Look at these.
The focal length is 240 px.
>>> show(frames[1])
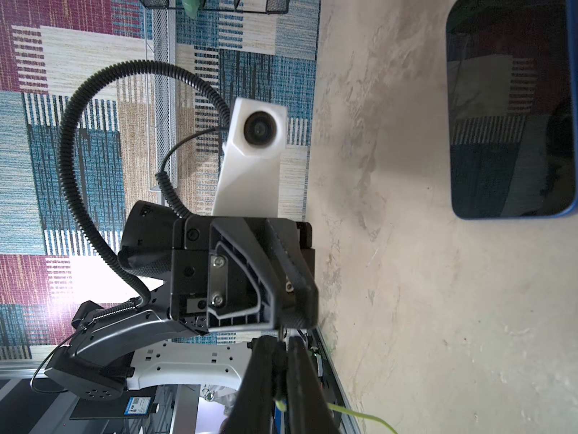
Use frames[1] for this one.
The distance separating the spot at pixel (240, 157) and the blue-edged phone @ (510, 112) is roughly seventeen centimetres.
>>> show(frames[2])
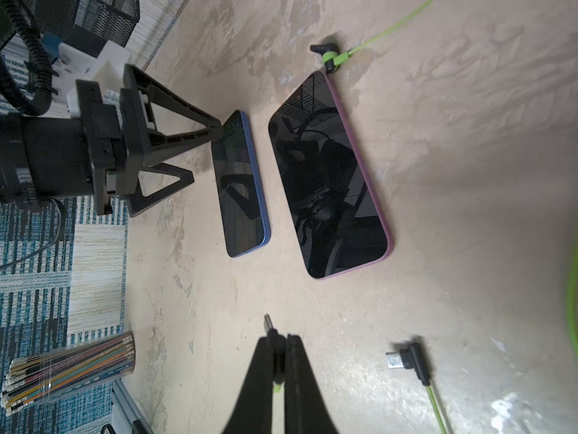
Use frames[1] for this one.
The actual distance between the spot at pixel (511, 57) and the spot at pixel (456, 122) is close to four centimetres.
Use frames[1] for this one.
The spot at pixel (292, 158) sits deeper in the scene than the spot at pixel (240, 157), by fifty-four centimetres.
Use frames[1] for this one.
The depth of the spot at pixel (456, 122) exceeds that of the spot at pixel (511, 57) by four centimetres.
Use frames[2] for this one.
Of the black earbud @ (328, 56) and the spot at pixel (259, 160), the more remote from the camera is the spot at pixel (259, 160).
